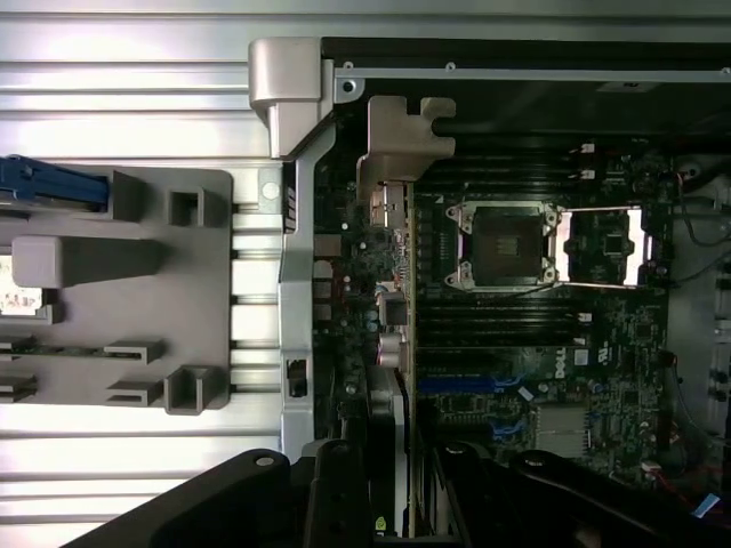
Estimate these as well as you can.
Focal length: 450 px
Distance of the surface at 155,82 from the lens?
The scene depth at the surface at 155,82 is 379mm.
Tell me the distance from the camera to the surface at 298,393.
The range from the camera to the surface at 298,393 is 230mm.
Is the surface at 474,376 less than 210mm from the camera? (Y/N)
N
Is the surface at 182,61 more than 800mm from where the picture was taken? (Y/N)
N
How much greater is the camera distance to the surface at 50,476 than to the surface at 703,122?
Relative to the camera, the surface at 50,476 is deeper than the surface at 703,122 by 95mm.
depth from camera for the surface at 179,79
The z-distance from the camera to the surface at 179,79 is 379mm.
